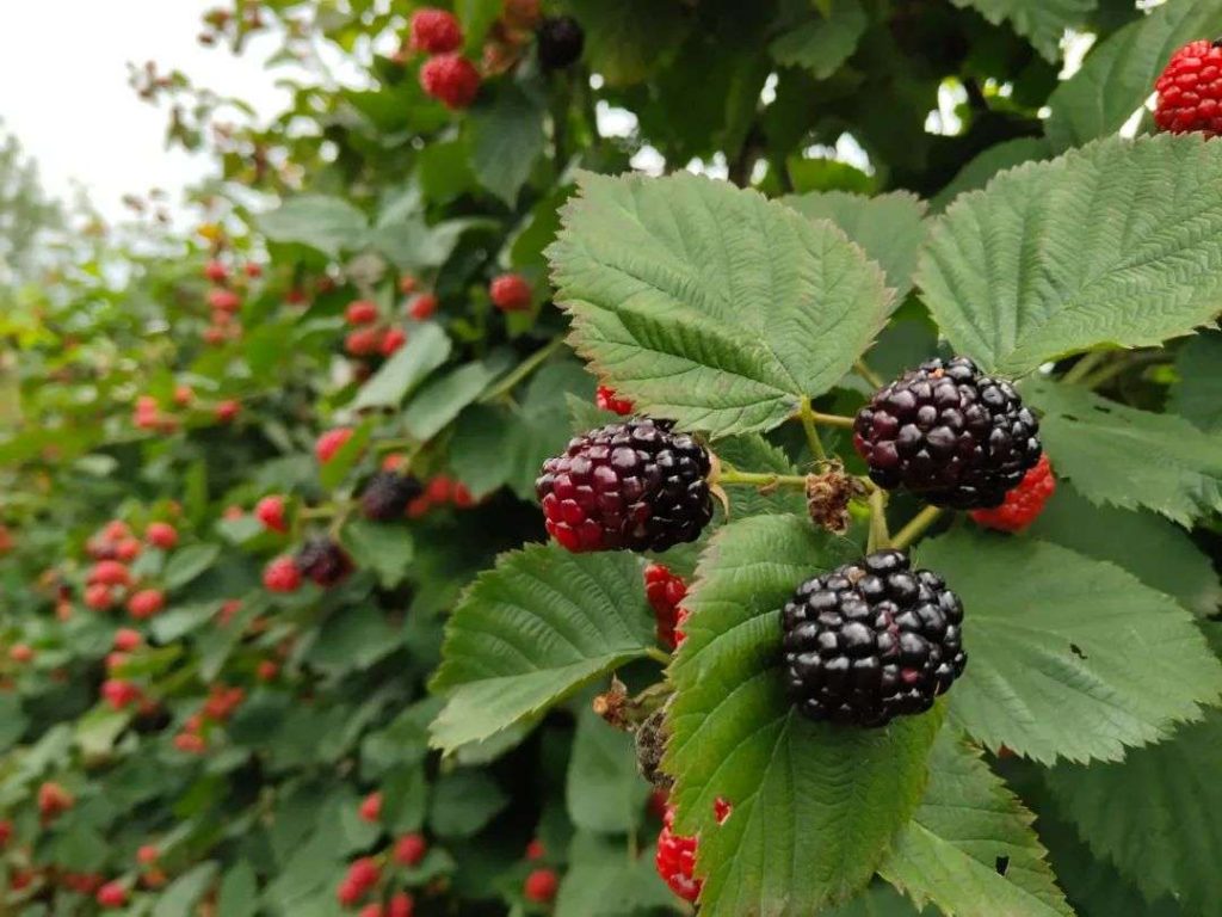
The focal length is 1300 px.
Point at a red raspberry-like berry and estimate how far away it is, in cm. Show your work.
Location: (677, 860)
Endpoints: (667, 807), (689, 900)
Apparent size = sqrt((689 - 667)^2 + (900 - 807)^2) = 96 px
Actual size ≈ 1.4 cm
Distance from the camera = focal length * actual size / apparent size = 1300 * 1.4 / 96 = 19.0 cm
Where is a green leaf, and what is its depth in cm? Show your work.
Location: (713, 299)
Endpoints: (549, 250), (866, 345)
Apparent size = sqrt((866 - 549)^2 + (345 - 250)^2) = 331 px
Actual size ≈ 4.9 cm
Distance from the camera = focal length * actual size / apparent size = 1300 * 4.9 / 331 = 19.2 cm
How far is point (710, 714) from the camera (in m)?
0.161
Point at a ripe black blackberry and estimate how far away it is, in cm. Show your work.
Location: (949, 436)
Endpoints: (856, 423), (1041, 448)
Apparent size = sqrt((1041 - 856)^2 + (448 - 423)^2) = 187 px
Actual size ≈ 2.4 cm
Distance from the camera = focal length * actual size / apparent size = 1300 * 2.4 / 187 = 16.7 cm
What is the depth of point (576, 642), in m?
0.205
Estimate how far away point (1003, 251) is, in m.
0.200
